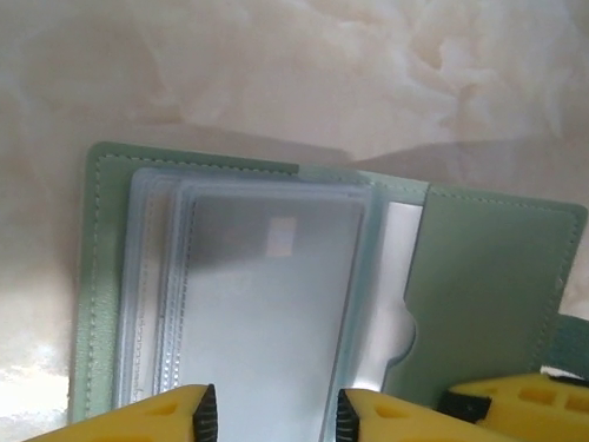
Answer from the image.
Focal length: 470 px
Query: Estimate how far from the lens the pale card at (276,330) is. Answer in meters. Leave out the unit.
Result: 0.138
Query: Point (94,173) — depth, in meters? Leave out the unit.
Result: 0.112
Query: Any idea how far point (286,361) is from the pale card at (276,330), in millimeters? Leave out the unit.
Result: 12
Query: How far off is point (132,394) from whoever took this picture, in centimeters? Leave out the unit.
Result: 12.4
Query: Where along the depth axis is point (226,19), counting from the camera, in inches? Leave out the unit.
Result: 4.7
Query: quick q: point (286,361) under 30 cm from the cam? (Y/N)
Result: Y.
